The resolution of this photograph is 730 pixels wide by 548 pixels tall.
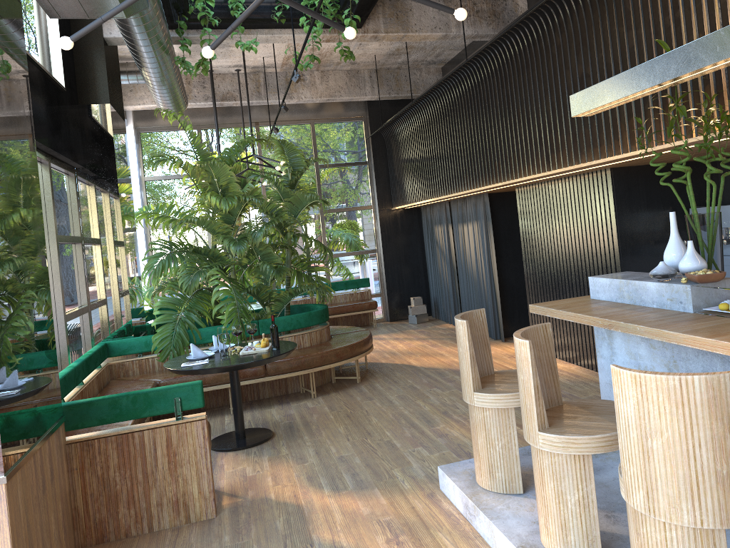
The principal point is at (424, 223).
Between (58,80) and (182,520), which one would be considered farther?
(58,80)

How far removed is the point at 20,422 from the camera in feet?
9.88

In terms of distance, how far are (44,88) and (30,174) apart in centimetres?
208

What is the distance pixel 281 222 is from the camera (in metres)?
7.17

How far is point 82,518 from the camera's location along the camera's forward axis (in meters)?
3.72

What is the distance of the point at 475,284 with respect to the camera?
9302mm

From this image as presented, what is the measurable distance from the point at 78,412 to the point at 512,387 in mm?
2566

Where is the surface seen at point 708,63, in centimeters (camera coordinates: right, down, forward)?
(140, -79, 314)

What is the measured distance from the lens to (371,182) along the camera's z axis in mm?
11661

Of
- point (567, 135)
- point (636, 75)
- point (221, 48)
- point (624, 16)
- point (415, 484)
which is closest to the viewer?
point (636, 75)

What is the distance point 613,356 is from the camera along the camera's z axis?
418cm

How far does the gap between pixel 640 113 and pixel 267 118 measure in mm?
7842

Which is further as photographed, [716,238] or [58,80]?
[58,80]

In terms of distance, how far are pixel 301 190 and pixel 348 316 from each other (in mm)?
3979

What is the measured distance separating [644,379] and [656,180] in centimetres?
436

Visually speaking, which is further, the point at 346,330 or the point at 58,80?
the point at 346,330

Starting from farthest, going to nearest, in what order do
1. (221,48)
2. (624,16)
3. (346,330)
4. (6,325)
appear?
(221,48) → (346,330) → (624,16) → (6,325)

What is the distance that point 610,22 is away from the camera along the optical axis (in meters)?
4.85

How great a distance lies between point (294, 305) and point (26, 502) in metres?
5.07

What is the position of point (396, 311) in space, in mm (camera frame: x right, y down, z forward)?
(-533, 1606, 11541)

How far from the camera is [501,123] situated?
6.87 m

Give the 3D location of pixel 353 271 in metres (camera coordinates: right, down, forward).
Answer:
(-1.30, 0.88, 11.57)

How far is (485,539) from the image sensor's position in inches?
130
